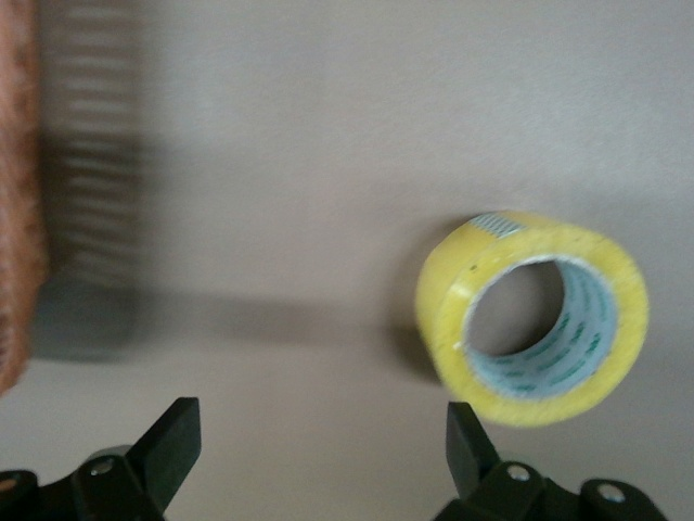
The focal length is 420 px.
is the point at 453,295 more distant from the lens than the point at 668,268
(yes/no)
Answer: No
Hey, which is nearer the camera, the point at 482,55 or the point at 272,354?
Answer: point at 482,55
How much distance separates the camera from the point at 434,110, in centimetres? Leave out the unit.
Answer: 22.6
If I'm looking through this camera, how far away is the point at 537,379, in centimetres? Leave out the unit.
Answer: 23.7
